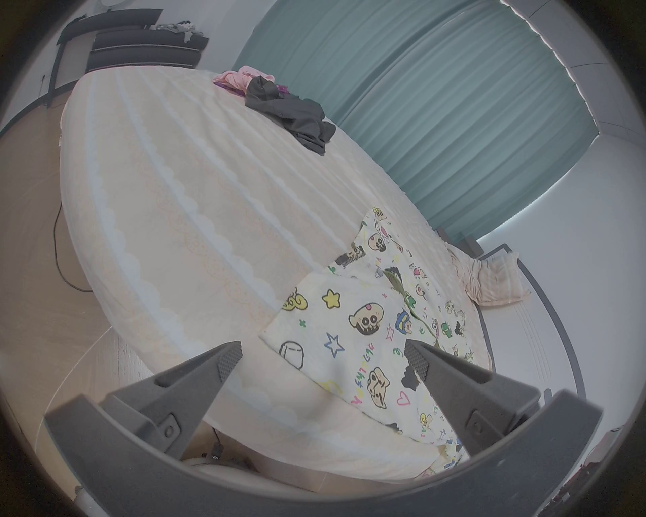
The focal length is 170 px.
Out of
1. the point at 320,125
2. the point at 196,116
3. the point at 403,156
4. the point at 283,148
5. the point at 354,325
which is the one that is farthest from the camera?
the point at 403,156

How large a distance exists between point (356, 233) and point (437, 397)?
0.29m

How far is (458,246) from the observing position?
4.697 feet

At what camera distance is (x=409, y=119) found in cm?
109.4

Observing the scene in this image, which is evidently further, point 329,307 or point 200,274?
point 329,307

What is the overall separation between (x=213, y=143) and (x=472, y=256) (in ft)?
5.98

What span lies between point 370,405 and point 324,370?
0.228 feet

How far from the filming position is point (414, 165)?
128.7 centimetres

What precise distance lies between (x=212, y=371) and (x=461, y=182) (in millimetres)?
1839

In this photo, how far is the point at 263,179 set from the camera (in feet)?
0.79

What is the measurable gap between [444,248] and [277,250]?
1.23 metres

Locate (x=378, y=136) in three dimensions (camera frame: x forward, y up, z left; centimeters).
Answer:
(127.1, 104.4, -48.6)

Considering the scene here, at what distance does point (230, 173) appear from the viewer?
0.669ft

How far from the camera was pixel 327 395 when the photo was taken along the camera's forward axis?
0.13 m

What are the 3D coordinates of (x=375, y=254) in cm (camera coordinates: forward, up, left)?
(31.5, 0.7, -10.0)

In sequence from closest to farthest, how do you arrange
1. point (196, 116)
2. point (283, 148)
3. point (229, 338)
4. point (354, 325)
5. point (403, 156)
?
point (229, 338), point (354, 325), point (196, 116), point (283, 148), point (403, 156)

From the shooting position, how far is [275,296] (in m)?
0.16

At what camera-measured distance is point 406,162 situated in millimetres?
1298

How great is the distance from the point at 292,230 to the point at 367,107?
5.261ft

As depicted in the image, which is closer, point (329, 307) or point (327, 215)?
point (329, 307)

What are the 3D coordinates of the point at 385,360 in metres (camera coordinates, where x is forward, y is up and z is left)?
(0.193, -0.130, -0.079)

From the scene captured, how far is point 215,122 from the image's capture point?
24.6 centimetres

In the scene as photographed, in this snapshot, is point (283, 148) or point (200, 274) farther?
point (283, 148)
